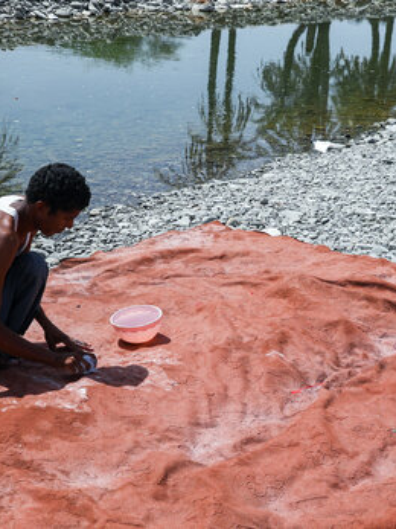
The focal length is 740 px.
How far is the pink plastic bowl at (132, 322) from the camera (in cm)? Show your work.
Edge pixels: (109, 321), (161, 320)
Physical size ≈ 34.3 cm
Size in pixels = √((161 - 109)² + (321 - 320)²) = 52 px
Distance from the camera = focal length · physical size / size in pixels = 740 · 34.3 / 52 = 488.1 cm
